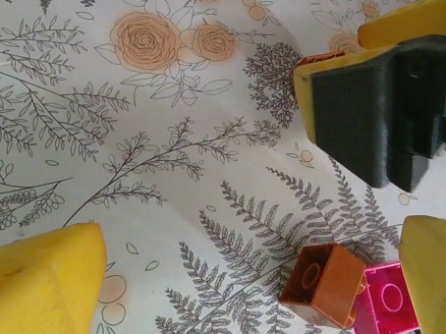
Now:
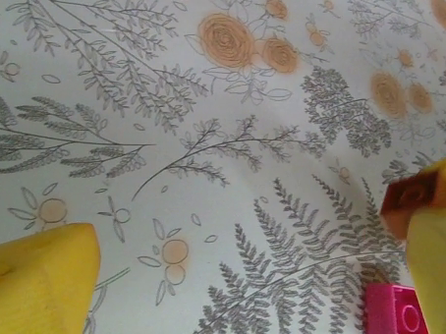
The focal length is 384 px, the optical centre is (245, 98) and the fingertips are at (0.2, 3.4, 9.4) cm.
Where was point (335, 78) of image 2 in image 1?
[284, 51]
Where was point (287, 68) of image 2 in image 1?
[223, 54]
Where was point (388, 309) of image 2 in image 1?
[367, 295]
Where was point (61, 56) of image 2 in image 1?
out of view
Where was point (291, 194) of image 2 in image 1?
[243, 195]
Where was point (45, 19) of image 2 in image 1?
out of view
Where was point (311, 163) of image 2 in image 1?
[265, 155]
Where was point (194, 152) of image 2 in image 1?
[120, 175]
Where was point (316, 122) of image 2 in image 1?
[266, 107]
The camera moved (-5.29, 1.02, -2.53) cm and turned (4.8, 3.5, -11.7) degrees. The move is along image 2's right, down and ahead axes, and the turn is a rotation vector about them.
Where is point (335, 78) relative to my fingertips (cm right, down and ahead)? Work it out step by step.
Match in image 1: (284, 51)
Lens distortion: small
Without the rotation = (284, 51) rotated by (-4.8, -3.5, 11.7) degrees = (266, 90)
Shift in x = 266 - 335 = -69 px
Pixels from centre = 266 - 245 = 21 px
Depth = (focal length * move right - pixels from centre * move ahead) / shift = (384 * (-5.29) - 21 * (-2.53)) / (-69) = (-2031.36 - (-53.13)) / (-69) = -1978.23 / (-69) = 28.7 cm
Right of the camera = (x - centre x) * depth / focal length = (335 - 245) * 28.7 / 384 = 6.7 cm
Down from the camera = (y - centre y) * depth / focal length = (78 - 98) * 28.7 / 384 = -1.5 cm
From the fingertips = (right, down, depth) - fingertips = (6.7, -1.5, 28.7) - (0.2, 3.4, 9.4) = (6.5, -4.9, 19.3) cm
Between the fingers? no
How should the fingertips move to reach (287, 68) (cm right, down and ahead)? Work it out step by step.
Match in image 1: (223, 54)
Lens distortion: small
Without the rotation = (223, 54) rotated by (-4.8, -3.5, 11.7) degrees = (206, 80)
Shift in x = 206 - 287 = -81 px
Pixels from centre = 206 - 245 = -39 px
Depth = (focal length * move right - pixels from centre * move ahead) / shift = (384 * (-5.29) - (-39) * (-2.53)) / (-81) = (-2031.36 - 98.67) / (-81) = -2130.03 / (-81) = 26.3 cm
Right of the camera = (x - centre x) * depth / focal length = (287 - 245) * 26.3 / 384 = 2.9 cm
Down from the camera = (y - centre y) * depth / focal length = (68 - 98) * 26.3 / 384 = -2.1 cm
From the fingertips = (right, down, depth) - fingertips = (2.9, -2.1, 26.3) - (0.2, 3.4, 9.4) = (2.7, -5.5, 16.9) cm
Between the fingers? no
